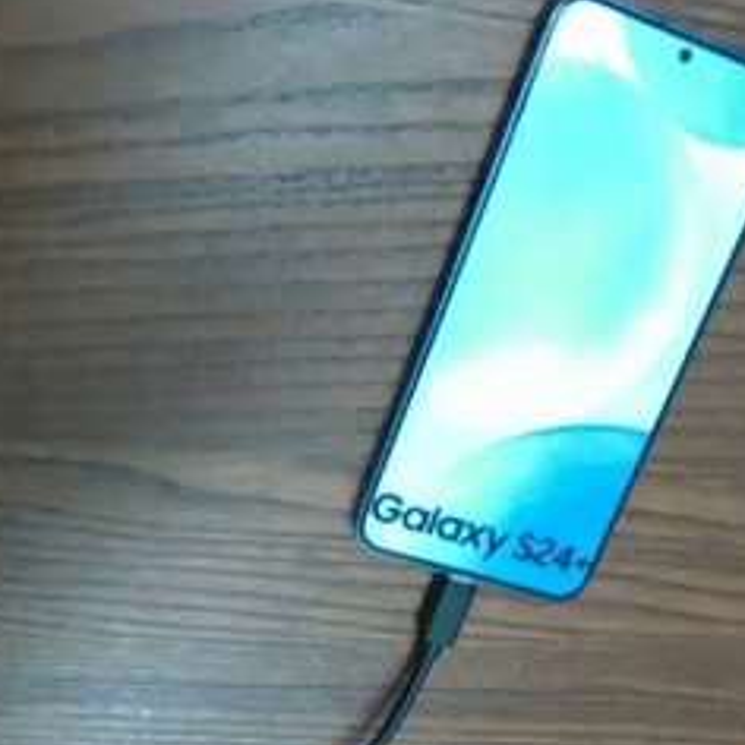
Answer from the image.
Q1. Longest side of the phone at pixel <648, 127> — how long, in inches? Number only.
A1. 6.3

